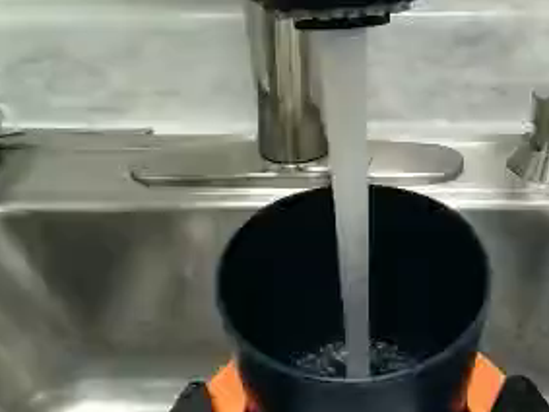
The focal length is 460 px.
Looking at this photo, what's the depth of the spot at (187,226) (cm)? Depth: 36.8 centimetres.
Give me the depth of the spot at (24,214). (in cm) About 38.4 centimetres.
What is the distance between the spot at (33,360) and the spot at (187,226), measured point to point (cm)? Best guess: 18.8 centimetres.
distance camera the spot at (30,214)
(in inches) Somewhere near 15.1 inches.
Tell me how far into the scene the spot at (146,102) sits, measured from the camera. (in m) The spot at (146,102) sits about 0.459 metres away.
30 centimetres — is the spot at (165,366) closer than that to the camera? No
